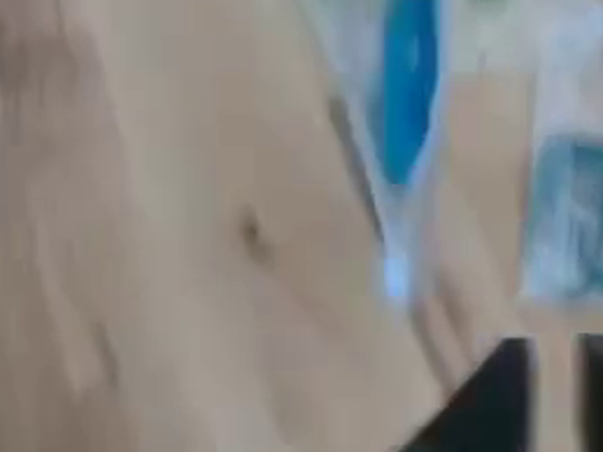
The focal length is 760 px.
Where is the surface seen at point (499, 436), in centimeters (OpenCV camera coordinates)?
(1.9, 2.1, 7.1)

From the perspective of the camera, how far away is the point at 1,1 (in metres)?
0.394

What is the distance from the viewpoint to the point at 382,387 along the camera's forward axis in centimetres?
31.3

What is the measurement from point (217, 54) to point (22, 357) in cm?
16.0

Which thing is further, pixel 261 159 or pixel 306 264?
pixel 261 159

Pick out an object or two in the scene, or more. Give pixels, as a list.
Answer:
- bag [389,92]

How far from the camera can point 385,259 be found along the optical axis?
335 mm

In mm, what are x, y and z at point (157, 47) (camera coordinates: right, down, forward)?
(-65, -84, 382)

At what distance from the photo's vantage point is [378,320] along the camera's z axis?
32.4 cm

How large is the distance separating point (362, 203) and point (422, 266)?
0.132ft

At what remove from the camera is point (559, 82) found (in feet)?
1.221

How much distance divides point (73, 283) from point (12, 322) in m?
0.026

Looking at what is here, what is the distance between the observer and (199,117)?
1.202ft

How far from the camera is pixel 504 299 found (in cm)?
32.6

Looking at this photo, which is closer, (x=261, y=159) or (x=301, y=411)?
(x=301, y=411)

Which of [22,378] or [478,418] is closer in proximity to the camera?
[478,418]

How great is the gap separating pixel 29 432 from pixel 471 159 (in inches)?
8.45

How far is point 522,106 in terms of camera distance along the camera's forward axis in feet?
1.204
